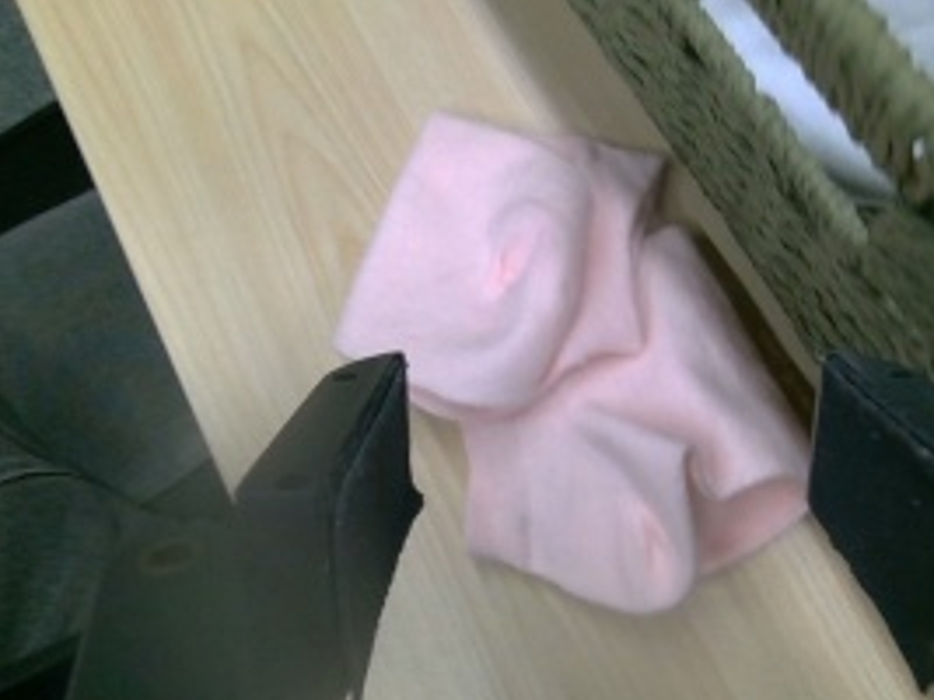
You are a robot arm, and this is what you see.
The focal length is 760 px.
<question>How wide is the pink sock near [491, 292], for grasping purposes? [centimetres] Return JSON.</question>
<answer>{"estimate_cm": 8}</answer>
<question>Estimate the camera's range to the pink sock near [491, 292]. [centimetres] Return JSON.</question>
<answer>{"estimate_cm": 23}</answer>
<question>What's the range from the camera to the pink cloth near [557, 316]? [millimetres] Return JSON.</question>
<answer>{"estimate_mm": 223}</answer>
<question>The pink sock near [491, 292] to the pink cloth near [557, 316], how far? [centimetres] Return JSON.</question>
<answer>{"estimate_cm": 2}</answer>
